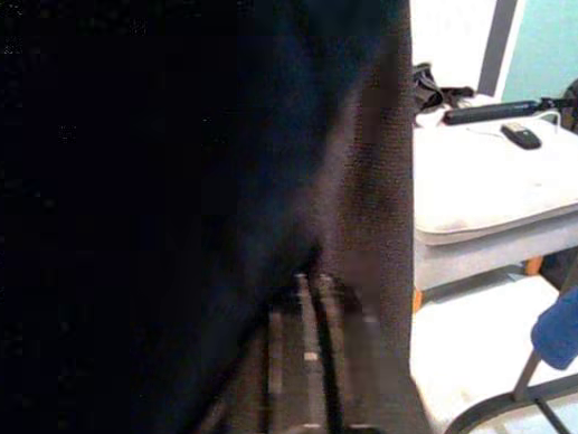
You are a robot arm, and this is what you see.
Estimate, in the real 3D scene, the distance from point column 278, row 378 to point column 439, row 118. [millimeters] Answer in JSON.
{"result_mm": 1137}
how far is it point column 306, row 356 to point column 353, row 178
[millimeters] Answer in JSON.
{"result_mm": 50}
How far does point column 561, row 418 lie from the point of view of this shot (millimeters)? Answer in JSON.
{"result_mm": 814}
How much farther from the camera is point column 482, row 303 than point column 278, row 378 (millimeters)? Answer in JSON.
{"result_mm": 1008}
